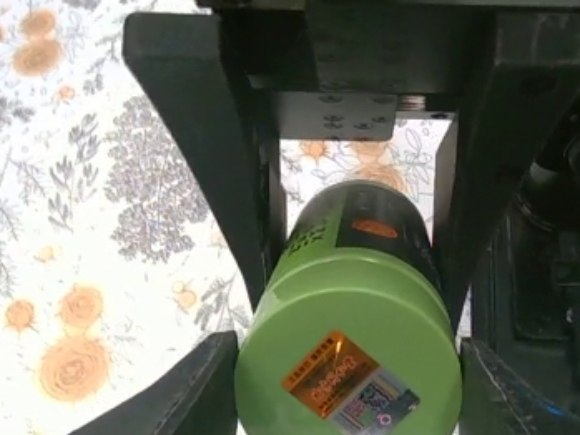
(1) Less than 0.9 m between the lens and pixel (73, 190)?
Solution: yes
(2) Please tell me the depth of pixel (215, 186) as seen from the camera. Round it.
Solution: 0.18 m
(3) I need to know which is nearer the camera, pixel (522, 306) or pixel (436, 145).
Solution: pixel (522, 306)
